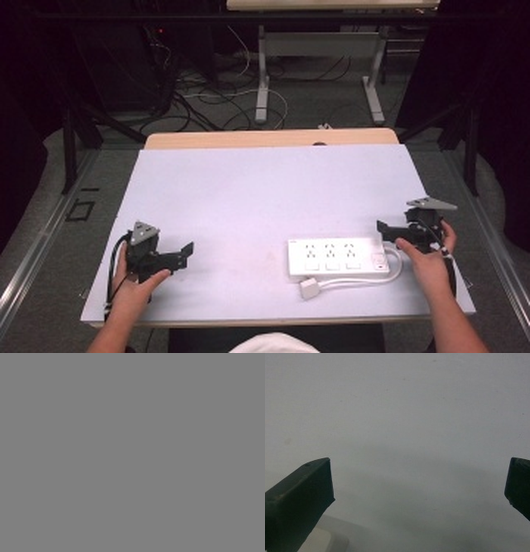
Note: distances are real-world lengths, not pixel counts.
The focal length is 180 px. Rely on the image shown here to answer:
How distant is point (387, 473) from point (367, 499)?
2.5 centimetres

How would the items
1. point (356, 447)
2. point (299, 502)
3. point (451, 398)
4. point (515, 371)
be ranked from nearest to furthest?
point (299, 502), point (356, 447), point (451, 398), point (515, 371)

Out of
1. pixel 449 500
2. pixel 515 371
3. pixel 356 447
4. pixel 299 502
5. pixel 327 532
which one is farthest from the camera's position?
pixel 515 371

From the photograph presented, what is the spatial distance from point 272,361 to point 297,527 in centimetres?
27.0

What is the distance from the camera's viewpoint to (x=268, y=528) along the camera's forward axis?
5.8cm

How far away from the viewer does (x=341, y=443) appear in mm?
163

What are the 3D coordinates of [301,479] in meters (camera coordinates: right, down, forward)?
(-0.037, 0.010, 0.069)

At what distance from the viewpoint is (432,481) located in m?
0.14

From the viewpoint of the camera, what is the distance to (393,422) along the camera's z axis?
0.17 m

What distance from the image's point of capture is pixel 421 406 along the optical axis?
0.19 meters

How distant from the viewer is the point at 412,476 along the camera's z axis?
0.468ft

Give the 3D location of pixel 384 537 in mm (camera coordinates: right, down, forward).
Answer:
(-9, 56, 119)

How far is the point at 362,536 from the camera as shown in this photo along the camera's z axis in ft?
0.39

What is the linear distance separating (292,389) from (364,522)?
180 mm

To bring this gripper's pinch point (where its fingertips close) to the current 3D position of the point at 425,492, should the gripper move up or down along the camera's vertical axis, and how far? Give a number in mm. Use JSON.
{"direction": "down", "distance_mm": 22}

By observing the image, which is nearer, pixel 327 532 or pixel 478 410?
pixel 327 532

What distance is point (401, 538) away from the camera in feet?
0.39

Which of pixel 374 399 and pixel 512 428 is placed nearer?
pixel 512 428

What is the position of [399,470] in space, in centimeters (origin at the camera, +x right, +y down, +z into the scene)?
(0.2, 1.4, 14.6)

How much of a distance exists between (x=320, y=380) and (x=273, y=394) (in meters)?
0.05

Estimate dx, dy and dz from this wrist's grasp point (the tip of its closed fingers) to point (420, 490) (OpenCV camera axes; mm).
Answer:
(6, 20, 24)

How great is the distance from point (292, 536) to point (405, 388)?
0.18 meters

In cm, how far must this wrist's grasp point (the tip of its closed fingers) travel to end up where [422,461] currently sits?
3.9

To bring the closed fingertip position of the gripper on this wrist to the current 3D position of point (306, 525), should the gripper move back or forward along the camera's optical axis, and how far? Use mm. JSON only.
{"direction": "back", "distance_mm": 41}

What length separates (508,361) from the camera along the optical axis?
0.744 ft

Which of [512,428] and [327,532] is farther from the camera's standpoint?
[512,428]

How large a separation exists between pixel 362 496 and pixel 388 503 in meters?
0.02
